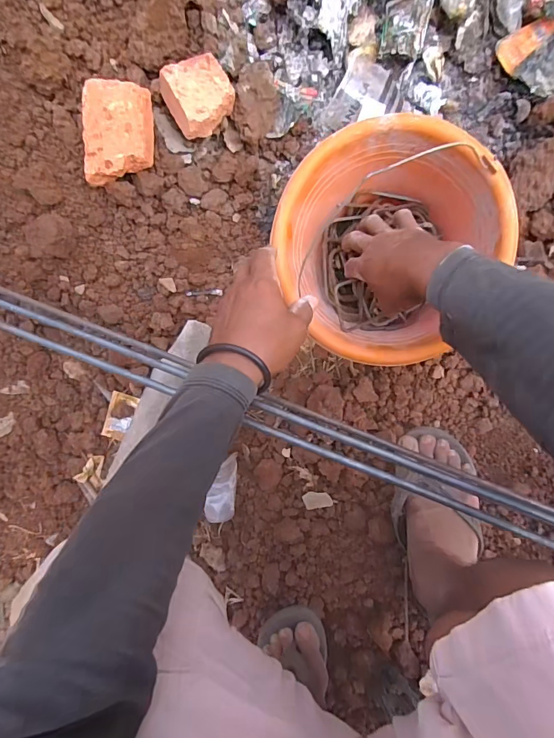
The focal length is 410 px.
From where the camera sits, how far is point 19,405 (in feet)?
2.088

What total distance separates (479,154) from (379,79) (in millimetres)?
227

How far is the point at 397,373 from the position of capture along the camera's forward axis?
1.875ft

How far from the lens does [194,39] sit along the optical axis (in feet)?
1.823

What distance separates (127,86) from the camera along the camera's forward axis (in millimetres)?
500

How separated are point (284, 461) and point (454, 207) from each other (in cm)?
40.2

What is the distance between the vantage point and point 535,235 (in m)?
0.538

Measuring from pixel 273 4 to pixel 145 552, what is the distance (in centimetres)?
68.6

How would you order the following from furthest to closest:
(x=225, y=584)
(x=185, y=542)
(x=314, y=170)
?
(x=225, y=584)
(x=314, y=170)
(x=185, y=542)

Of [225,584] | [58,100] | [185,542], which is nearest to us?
[185,542]

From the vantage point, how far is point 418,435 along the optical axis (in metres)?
0.561

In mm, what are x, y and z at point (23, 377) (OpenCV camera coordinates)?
(-393, 14, 630)

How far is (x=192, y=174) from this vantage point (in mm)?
587

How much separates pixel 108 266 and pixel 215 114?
10.32 inches

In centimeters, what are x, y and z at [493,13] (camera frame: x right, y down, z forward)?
(28.2, -46.4, 53.1)

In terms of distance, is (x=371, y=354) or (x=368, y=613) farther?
(x=368, y=613)

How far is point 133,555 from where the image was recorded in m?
0.241

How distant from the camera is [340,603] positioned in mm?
600

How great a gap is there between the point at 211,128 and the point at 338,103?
18.6cm

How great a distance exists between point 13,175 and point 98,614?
58.9 centimetres

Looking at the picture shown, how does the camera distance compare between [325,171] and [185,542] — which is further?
[325,171]

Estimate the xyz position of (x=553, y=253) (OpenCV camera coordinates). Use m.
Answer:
(0.359, -0.150, 0.528)
